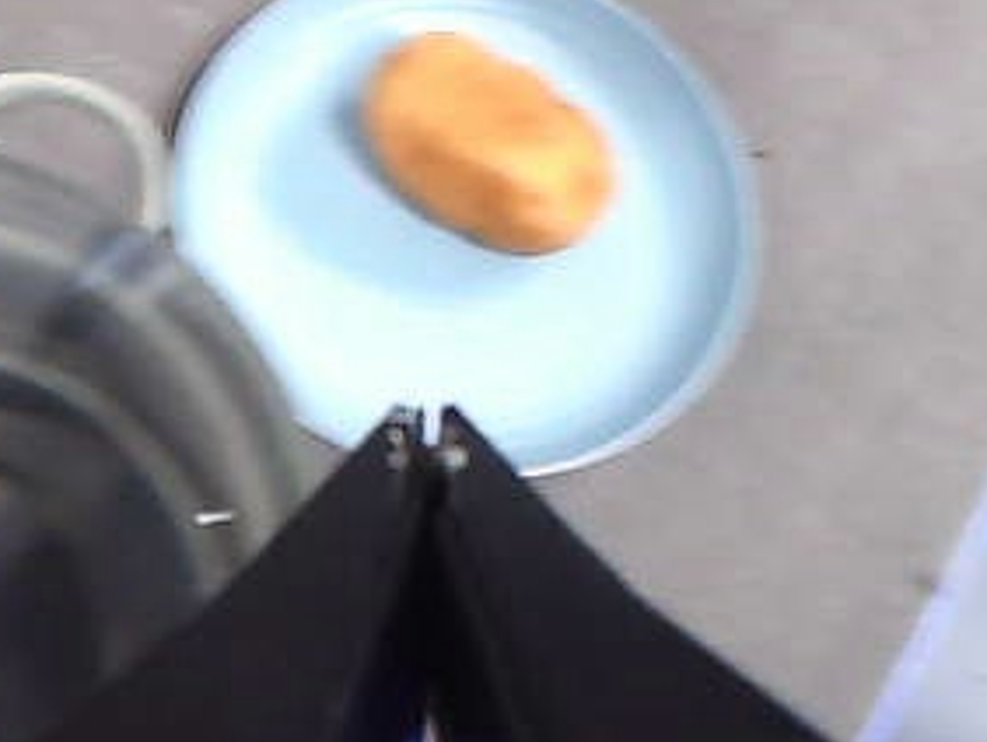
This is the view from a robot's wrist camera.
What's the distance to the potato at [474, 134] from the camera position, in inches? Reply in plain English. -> The depth of the potato at [474, 134] is 20.7 in.
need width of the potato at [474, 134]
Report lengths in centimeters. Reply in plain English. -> Edge to edge, the potato at [474, 134] spans 6.0 cm.
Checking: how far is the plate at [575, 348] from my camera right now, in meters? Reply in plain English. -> The plate at [575, 348] lies at roughly 0.553 m from the camera.
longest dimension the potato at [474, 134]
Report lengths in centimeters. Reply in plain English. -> Judging from the image, the potato at [474, 134] is about 9.1 cm long.
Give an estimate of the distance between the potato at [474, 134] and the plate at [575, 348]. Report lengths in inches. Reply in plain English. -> The distance of the potato at [474, 134] from the plate at [575, 348] is about 3.4 in.
